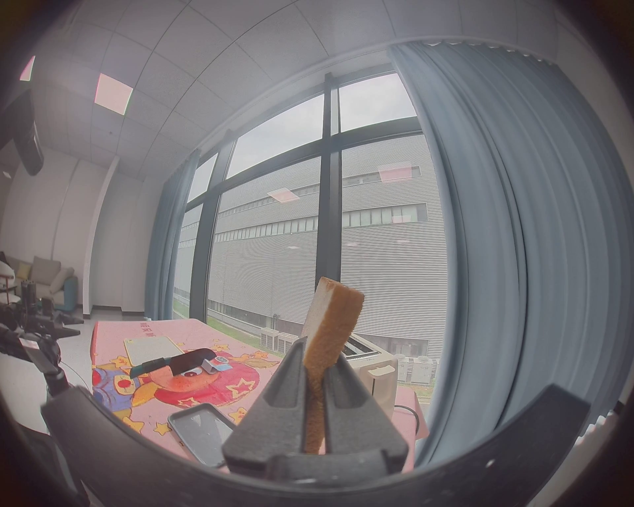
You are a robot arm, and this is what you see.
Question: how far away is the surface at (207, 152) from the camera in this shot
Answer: Approximately 212.8 centimetres.

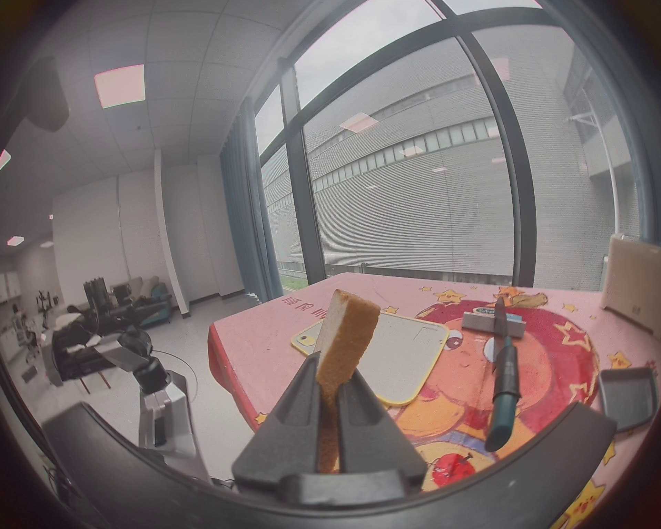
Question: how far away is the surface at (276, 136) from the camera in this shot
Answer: Approximately 157.9 centimetres.

